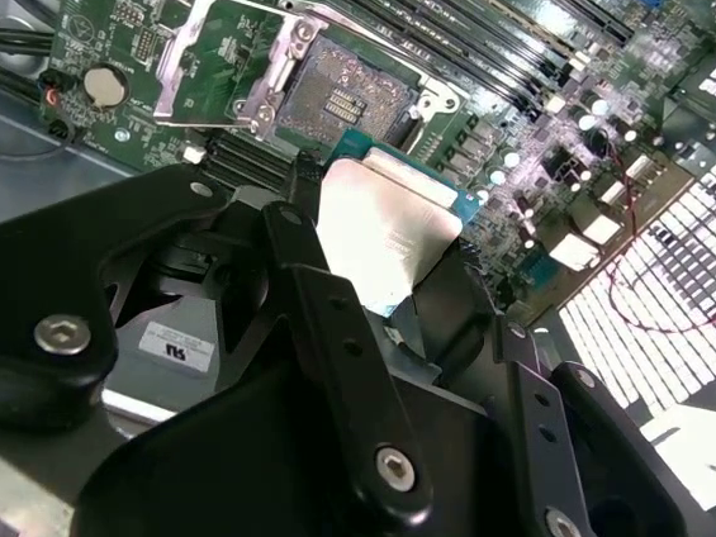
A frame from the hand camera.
[INFO] which nearer the point at 426,326 vs the point at 607,296: point at 426,326
[INFO] the point at 55,52 distance from lens (mm): 244
[INFO] the point at 630,474 distance from the point at 593,19 (mm): 215
